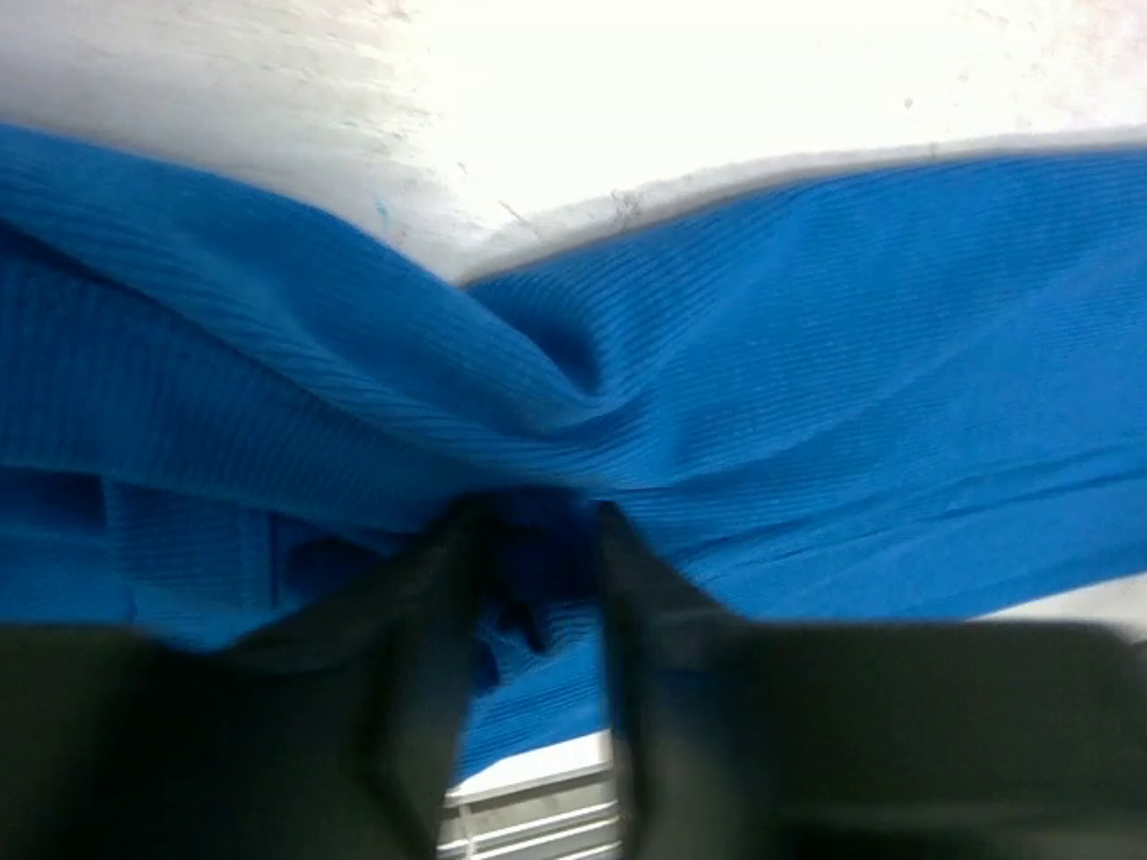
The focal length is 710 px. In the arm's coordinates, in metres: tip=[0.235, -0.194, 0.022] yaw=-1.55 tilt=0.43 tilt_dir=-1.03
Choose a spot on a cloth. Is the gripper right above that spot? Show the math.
Cloth: pixel (853, 393)
Going straight down, the gripper lands at: (534, 515)
Gap right in the image ~ 0.067 m
Gap up in the image ~ 0.022 m
Image right, in the arm's axes = (cos(yaw), sin(yaw)) = (cos(-1.55), sin(-1.55)) = (0.021, -1.000)
Image up, in the arm's axes = (-sin(yaw), cos(yaw)) = (1.000, 0.021)
Move = gap right * image right + gap up * image up = 0.067 * (0.021, -1.000) + 0.022 * (1.000, 0.021) = (0.023, -0.067) m
Target = tip + move = (0.235, -0.194) + (0.023, -0.067) = (0.258, -0.261) m
Length of the move = sqrt(0.023**2 + (-0.067)**2) = 0.071 m
Lined up (within 0.02 m)? 0.071 >= 0.02, so no
